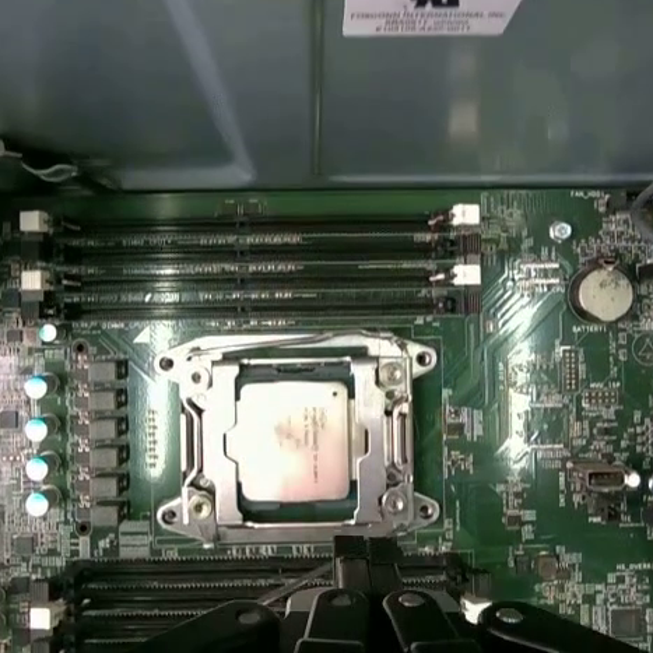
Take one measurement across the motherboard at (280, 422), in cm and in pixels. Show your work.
Actual span: about 14.4 cm
Edges: (280, 192), (280, 587)
Apparent span = 587 - 192 = 395 px
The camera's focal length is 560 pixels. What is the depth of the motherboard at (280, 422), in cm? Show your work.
Depth = focal length * actual span / apparent span = 560 * 14.4 / 395 = 20.4 cm
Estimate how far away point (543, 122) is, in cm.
15.0
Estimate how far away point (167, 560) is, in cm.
20.1
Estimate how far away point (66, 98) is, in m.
0.136
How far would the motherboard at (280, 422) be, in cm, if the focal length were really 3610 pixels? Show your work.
Depth = focal length * actual span / apparent span = 3610 * 14.4 / 395 = 131.6 cm
